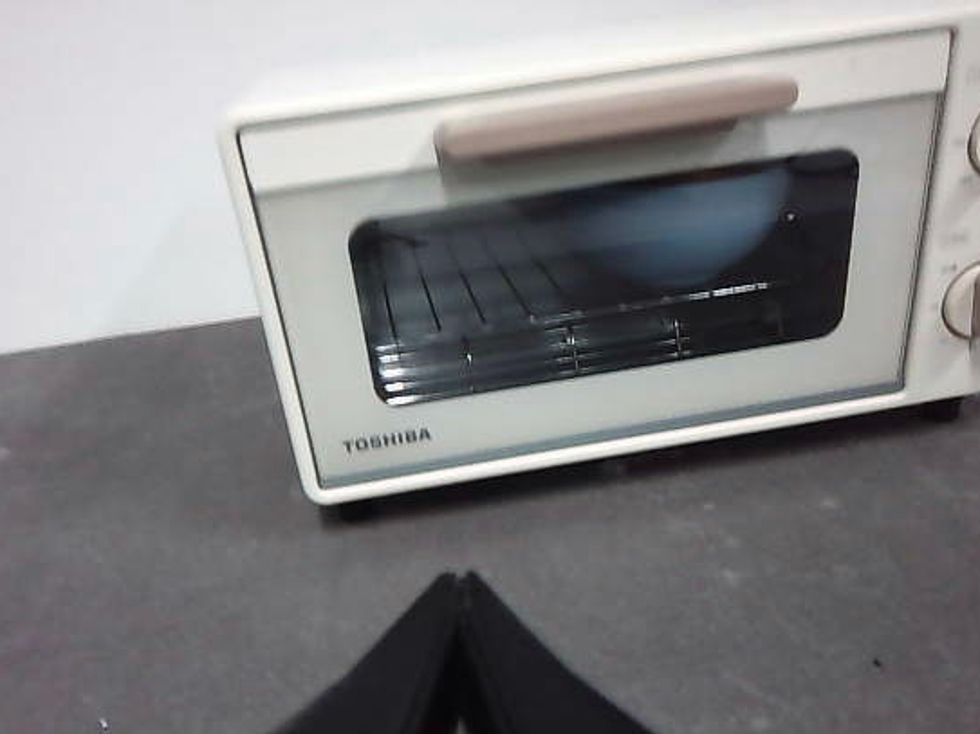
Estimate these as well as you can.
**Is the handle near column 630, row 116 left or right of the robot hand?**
right

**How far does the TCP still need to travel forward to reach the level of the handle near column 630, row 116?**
222 mm

